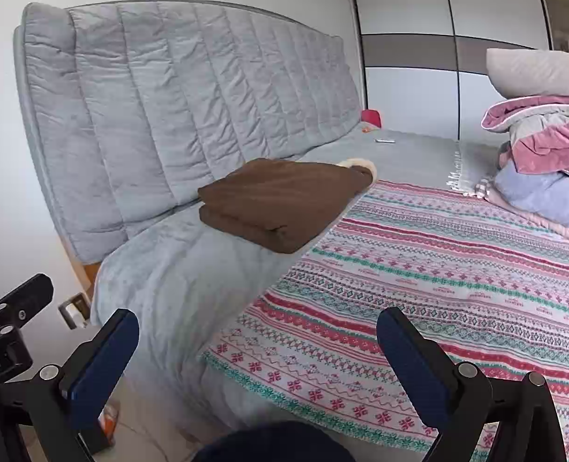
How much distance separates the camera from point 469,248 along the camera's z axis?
517mm

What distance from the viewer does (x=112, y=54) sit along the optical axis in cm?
48.7

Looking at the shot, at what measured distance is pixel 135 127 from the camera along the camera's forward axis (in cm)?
56.2

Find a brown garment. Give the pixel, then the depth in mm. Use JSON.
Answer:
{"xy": [285, 203], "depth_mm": 615}

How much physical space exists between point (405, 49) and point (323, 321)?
234.0 cm

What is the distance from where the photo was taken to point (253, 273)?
516mm

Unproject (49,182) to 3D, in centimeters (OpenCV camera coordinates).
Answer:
(-45.3, -9.3, 41.7)

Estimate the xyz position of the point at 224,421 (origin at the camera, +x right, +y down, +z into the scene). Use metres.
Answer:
(-0.080, 0.271, 0.339)

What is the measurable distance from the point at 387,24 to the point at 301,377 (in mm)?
2523

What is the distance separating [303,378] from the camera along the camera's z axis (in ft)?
1.051

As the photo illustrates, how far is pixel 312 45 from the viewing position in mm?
1240

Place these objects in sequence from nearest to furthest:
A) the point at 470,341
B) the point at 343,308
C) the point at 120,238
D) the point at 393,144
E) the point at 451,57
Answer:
the point at 470,341 < the point at 343,308 < the point at 120,238 < the point at 393,144 < the point at 451,57

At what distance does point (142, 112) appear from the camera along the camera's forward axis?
57.2 cm

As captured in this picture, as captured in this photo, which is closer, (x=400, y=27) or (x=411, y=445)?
(x=411, y=445)

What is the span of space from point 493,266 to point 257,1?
1.325m

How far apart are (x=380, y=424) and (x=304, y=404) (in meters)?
0.092

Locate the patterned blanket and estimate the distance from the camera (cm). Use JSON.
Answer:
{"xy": [444, 272], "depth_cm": 45.9}

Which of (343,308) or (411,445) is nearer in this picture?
(411,445)

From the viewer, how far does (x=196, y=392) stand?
0.355m
